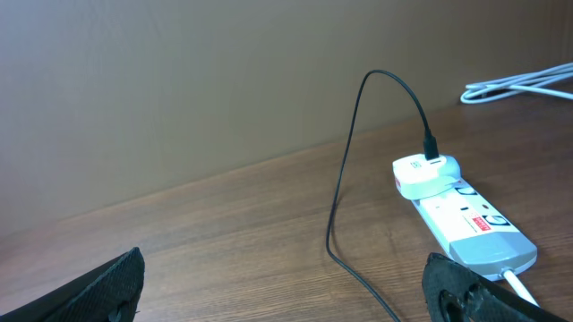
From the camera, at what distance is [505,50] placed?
544mm

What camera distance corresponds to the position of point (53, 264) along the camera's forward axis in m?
0.543

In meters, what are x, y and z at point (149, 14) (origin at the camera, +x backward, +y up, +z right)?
(-0.525, 0.265, -0.244)

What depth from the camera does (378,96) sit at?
0.588 meters

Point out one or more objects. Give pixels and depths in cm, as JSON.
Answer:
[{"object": "socket", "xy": [466, 222], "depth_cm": 29.0}]

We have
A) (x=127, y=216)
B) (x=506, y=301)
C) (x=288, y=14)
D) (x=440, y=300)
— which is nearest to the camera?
(x=506, y=301)

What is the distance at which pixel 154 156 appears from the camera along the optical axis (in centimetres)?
65.5

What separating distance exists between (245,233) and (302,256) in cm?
11.0

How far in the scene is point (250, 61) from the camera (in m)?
0.561

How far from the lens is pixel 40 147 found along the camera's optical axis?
64.8 centimetres

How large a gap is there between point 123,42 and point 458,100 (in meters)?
0.672

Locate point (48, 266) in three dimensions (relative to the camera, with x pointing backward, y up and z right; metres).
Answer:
(-0.538, -0.200, -0.439)

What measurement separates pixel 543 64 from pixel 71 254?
0.980m

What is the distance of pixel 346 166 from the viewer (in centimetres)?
51.2

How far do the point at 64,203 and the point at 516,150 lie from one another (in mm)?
935

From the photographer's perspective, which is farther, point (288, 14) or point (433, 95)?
point (433, 95)

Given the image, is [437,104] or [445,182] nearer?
[445,182]

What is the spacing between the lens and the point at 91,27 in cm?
53.6
